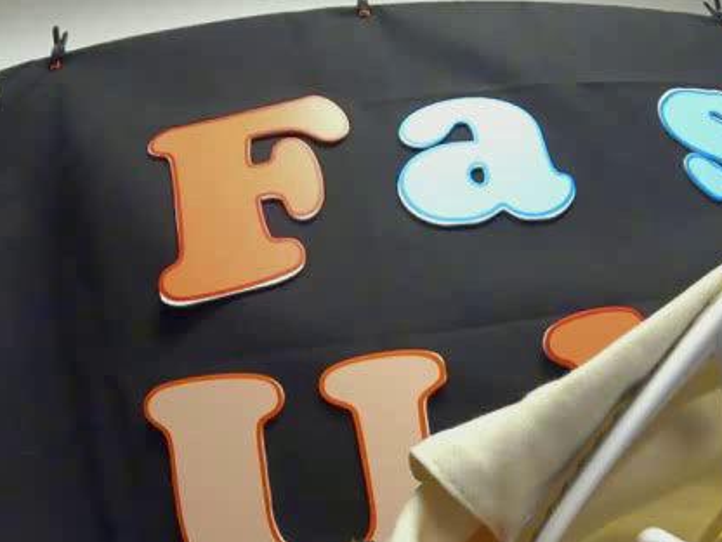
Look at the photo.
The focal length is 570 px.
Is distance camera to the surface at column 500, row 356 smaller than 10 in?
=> No
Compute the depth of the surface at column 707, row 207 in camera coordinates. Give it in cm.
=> It's roughly 64.7 cm from the lens.
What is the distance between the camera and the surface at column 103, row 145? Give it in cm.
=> Looks like 74.9 cm.
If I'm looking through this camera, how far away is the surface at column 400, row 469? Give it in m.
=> 0.532 m from the camera.
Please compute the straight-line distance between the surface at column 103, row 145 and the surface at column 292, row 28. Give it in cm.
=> It's about 38.7 cm.
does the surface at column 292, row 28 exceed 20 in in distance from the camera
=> Yes
